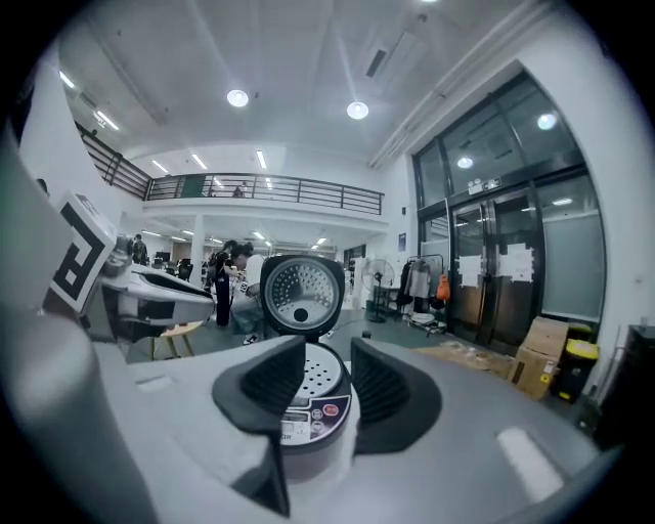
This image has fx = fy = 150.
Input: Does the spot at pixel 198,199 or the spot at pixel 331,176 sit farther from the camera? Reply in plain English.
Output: The farther one is the spot at pixel 331,176.
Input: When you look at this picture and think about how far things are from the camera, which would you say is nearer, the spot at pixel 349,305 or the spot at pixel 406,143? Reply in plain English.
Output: The spot at pixel 406,143 sits closer.
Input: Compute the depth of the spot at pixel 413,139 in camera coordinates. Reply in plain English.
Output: I'd say 2.98 m.
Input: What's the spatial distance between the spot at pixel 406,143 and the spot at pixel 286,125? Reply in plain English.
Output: I'd say 3.23 m.
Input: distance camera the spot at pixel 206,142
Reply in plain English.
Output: Roughly 3.16 m from the viewpoint.
